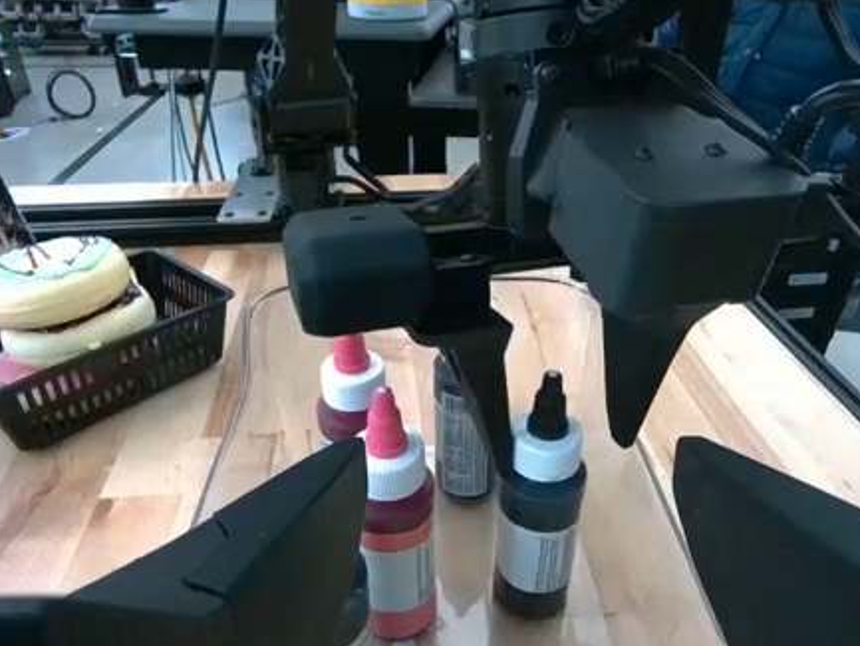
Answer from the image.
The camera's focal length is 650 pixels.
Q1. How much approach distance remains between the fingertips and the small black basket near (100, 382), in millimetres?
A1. 250 millimetres along the approach axis.

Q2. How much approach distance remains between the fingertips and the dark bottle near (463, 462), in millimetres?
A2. 190 millimetres along the approach axis.

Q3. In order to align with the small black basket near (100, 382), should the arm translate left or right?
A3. Looks like left.

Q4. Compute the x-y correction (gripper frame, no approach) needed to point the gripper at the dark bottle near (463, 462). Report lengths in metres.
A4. Aligning the claw with the dark bottle near (463, 462) in the tool frame takes 0.012 metres to the left and 0.110 metres down.

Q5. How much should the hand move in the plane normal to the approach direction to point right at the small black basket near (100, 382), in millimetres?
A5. Move the gripper 228 millimetres to the left and 93 millimetres down.

